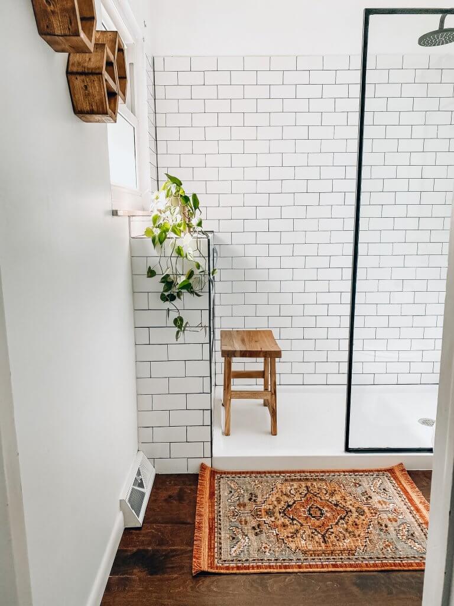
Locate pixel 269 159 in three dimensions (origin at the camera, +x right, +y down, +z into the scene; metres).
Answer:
(0.30, -1.02, 3.21)

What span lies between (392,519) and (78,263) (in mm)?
1799

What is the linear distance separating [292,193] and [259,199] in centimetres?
25

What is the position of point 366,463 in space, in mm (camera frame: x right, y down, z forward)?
(770, 880, 2484)

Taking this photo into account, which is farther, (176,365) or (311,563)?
(176,365)

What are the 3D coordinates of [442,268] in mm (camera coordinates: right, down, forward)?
(1150, -185, 2408)

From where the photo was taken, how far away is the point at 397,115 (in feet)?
7.22

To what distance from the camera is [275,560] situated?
1.85 meters

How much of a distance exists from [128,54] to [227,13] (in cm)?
83

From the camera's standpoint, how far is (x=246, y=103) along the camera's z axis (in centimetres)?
314

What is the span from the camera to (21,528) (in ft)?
3.29

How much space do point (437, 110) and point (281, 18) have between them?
4.77ft

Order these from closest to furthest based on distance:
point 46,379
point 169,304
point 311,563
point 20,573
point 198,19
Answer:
point 20,573 → point 46,379 → point 311,563 → point 169,304 → point 198,19

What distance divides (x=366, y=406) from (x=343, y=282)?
3.71ft

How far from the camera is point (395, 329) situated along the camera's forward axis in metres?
2.42

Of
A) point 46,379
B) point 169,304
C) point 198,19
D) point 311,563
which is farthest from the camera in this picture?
point 198,19

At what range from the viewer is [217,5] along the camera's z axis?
3.02 metres

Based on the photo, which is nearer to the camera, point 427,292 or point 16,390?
point 16,390

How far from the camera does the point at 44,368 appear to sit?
3.84ft

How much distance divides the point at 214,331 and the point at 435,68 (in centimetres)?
207

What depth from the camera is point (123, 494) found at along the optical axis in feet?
6.63

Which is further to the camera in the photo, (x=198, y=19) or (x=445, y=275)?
(x=198, y=19)

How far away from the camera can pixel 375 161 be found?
225 centimetres
